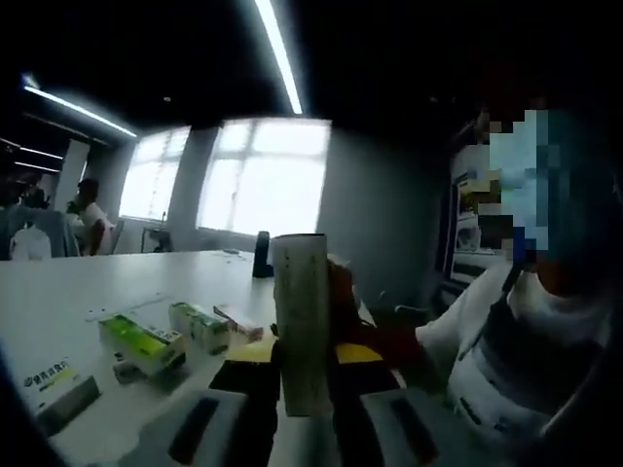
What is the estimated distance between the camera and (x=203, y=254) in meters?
1.333

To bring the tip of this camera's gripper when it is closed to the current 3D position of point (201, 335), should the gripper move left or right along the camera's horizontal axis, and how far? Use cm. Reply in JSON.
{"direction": "left", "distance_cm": 17.4}

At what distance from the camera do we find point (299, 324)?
0.355ft

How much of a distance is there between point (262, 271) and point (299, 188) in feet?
5.878

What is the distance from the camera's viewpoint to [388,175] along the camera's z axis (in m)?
2.345

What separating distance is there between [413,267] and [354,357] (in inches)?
100.30

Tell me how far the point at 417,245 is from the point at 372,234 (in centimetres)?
59.3

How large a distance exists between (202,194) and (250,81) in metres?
1.760

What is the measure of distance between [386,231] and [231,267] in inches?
74.38

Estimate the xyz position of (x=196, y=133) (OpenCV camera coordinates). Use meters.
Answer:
(-1.872, -1.874, 2.672)

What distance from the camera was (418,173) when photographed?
2.261 meters

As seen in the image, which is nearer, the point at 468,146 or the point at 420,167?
the point at 468,146

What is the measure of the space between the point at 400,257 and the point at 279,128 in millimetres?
2377

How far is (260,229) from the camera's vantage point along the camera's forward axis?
2.623 metres

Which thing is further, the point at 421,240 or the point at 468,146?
the point at 421,240

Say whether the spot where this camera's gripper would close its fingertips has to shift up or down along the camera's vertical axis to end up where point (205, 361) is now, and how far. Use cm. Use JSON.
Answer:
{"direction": "down", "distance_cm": 13.0}

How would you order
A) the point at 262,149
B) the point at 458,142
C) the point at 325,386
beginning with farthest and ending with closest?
1. the point at 262,149
2. the point at 458,142
3. the point at 325,386

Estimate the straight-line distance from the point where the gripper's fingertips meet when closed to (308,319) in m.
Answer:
0.019

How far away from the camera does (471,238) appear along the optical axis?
1523mm

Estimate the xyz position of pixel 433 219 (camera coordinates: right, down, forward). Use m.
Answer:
(1.572, -0.340, 2.232)

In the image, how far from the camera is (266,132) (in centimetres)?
259.7

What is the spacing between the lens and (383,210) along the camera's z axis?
93.15 inches

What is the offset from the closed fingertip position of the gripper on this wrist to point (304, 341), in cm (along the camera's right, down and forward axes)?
(0.0, 0.3, -1.7)

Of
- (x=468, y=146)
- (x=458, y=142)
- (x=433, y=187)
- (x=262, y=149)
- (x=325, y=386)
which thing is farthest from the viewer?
(x=262, y=149)

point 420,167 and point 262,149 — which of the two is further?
point 262,149

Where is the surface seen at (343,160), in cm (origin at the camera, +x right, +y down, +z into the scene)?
(44.0, -110.5, 244.7)

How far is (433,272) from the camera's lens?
7.115ft
